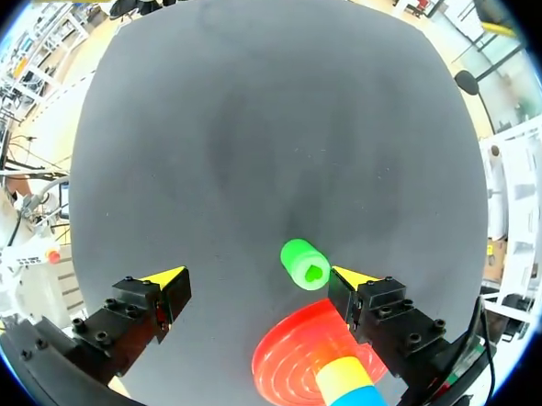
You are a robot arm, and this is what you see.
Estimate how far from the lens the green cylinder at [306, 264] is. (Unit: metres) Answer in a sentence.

From the viewpoint of this photo, the green cylinder at [306, 264] is 0.106 m away.

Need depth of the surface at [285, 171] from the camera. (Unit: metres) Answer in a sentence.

Measured from the camera, the surface at [285, 171] is 0.161 m away.

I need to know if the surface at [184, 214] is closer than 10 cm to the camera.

No.

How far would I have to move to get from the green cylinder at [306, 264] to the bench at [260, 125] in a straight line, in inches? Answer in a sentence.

A straight line from the green cylinder at [306, 264] to the bench at [260, 125] would be 4.8 in long.

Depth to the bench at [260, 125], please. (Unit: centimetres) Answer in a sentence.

The bench at [260, 125] is at a depth of 16.3 cm.

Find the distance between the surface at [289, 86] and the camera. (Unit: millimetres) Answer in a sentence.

From the viewpoint of this photo, the surface at [289, 86] is 167 mm away.

